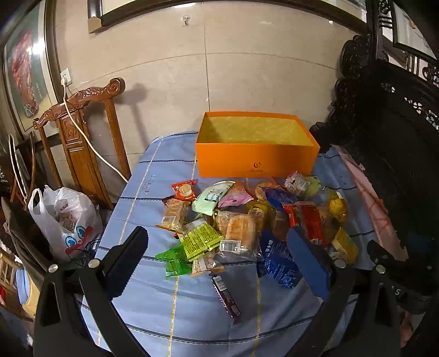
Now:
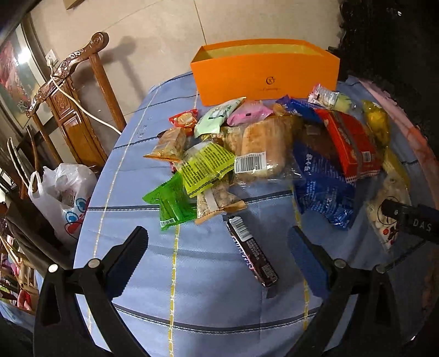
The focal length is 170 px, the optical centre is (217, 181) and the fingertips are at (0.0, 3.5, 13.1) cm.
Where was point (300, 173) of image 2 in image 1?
[261, 254]
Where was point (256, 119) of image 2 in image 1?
[240, 204]
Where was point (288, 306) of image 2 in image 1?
[247, 330]
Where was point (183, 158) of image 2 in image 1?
[184, 230]
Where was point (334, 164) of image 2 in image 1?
[287, 248]
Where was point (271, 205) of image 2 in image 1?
[241, 268]
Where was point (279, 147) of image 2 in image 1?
[250, 238]
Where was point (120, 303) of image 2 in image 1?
[131, 323]
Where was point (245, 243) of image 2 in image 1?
[221, 292]
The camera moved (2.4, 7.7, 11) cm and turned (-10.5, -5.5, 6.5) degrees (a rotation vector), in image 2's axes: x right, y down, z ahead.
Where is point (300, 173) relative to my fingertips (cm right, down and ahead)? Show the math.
Same point in image 1: (261, 254)
Lens distortion: too large to triangulate
Depth by eye ≈ 17.6 cm
Right of the camera ≈ 9.5 cm
Down from the camera ≈ -1.0 cm
From the fingertips = (right, down, depth) − fingertips = (9.5, -1.0, 17.6) − (0.0, 3.5, 13.1) = (9.5, -4.5, 4.5) cm
Between the fingers? no
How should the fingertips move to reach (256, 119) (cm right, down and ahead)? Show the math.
Same point in image 1: (240, 204)
Lens distortion: too large to triangulate
Depth by eye ≈ 26.4 cm
Right of the camera ≈ 6.7 cm
Down from the camera ≈ -10.4 cm
From the fingertips = (right, down, depth) − fingertips = (6.7, -10.4, 26.4) − (0.0, 3.5, 13.1) = (6.7, -13.9, 13.3) cm
Between the fingers? no
